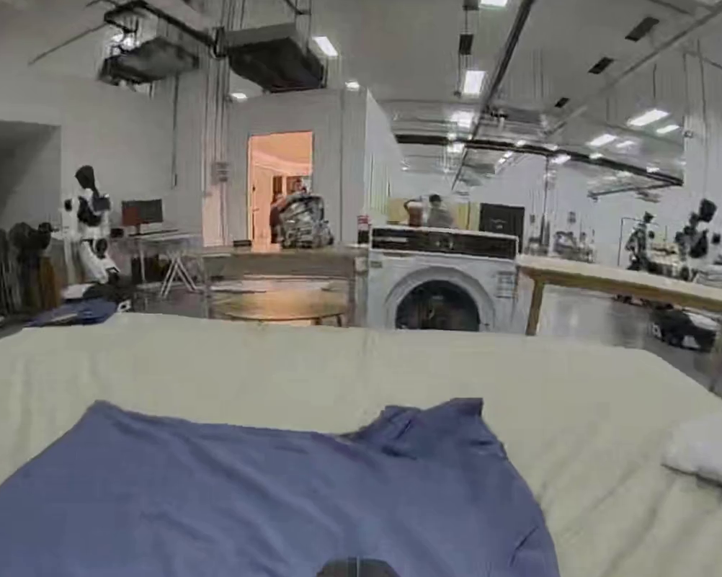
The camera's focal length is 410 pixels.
Q: Estimate depth: pixel (496, 80). [m] Answer in a sentence.
A: Its depth is about 6.89 m.
Q: Point to the shirt.
A: (188, 541)
